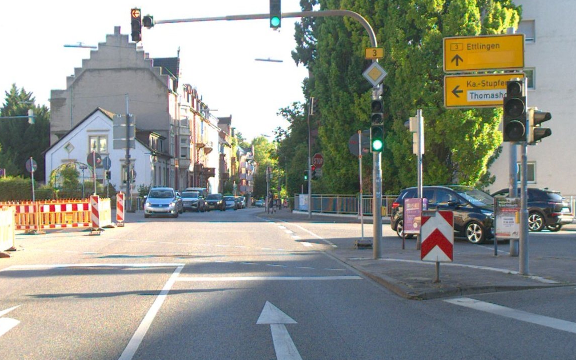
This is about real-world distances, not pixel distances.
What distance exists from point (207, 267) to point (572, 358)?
32.6 feet

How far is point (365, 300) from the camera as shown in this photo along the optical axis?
11616 mm

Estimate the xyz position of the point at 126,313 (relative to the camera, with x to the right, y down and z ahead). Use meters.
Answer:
(-2.08, 1.63, 10.37)

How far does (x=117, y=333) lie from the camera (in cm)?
880

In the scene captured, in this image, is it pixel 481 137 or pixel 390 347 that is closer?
pixel 390 347

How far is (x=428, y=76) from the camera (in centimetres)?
4821

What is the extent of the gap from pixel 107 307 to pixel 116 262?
268 inches

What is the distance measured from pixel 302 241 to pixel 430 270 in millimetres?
10064

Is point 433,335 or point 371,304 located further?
point 371,304

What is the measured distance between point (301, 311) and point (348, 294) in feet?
6.13

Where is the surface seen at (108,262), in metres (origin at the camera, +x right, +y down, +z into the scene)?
(-3.95, 1.72, 17.83)

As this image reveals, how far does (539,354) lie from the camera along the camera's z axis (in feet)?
25.9

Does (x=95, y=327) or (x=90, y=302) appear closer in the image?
(x=95, y=327)

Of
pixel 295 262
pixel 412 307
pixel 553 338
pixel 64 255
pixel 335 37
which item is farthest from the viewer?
pixel 335 37

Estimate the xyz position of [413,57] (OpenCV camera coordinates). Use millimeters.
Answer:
(6535, -6098, 42200)

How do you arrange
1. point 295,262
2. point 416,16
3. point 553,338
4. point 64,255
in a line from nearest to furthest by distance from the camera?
point 553,338 < point 295,262 < point 64,255 < point 416,16

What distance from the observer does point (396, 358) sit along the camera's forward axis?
764cm

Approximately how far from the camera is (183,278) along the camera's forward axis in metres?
14.4

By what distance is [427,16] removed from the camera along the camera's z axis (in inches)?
1676

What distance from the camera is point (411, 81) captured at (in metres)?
42.7

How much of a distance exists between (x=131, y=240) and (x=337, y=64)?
24.3 metres

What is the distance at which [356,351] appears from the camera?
8021 mm

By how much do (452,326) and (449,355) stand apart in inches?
65.0
